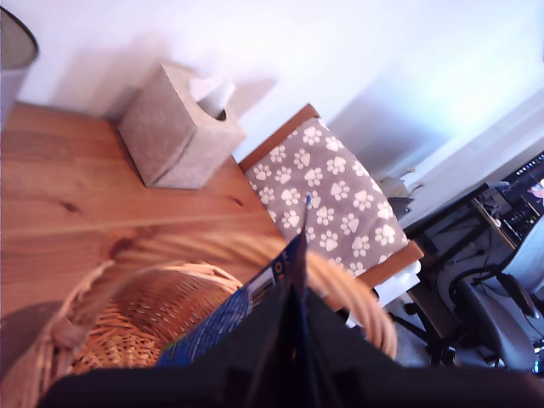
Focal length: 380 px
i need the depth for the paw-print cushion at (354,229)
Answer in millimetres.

621

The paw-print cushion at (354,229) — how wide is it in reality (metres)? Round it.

0.18

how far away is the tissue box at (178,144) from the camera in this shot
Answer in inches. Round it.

19

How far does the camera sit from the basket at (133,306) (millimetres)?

353

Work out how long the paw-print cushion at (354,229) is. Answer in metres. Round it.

0.26

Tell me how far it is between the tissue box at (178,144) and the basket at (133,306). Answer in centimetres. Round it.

21

